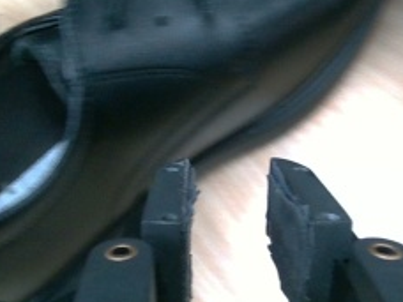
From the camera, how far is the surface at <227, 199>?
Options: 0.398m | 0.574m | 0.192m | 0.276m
0.192m
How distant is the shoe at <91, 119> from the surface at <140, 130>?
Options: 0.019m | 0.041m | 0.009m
0.019m
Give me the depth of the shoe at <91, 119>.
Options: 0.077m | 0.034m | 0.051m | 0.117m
0.117m
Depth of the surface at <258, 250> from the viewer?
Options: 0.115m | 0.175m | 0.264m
0.175m
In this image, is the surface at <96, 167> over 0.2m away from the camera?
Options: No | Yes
No
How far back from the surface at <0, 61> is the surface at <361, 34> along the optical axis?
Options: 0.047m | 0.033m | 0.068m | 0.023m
0.047m
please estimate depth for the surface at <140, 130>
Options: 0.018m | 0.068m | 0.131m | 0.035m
0.131m
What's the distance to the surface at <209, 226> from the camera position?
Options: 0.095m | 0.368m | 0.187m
0.187m
